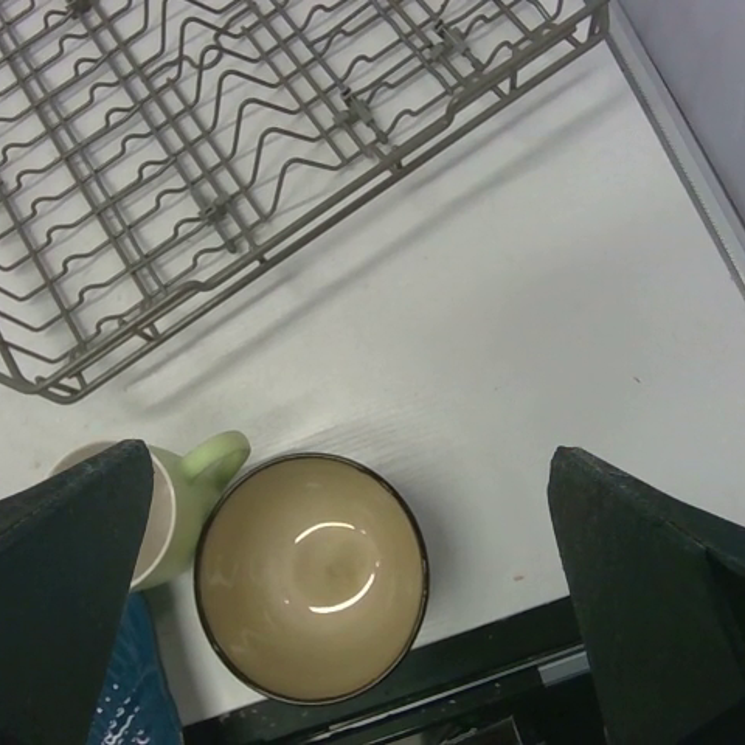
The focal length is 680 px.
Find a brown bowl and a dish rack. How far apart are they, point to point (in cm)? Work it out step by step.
Brown bowl: pixel (312, 562), depth ≈ 41.3 cm
Dish rack: pixel (124, 143), depth ≈ 50.3 cm
Offset in the image plane ≈ 32.3 cm
Depth offset = 50.3 − 41.3 = 9.0 cm
Total distance = √(offset in the image plane² + depth offset²) = √(32.3² + 9.0²) = 33.5 cm
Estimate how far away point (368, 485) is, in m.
0.37
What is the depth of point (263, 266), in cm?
41.3
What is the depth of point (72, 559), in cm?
10.8
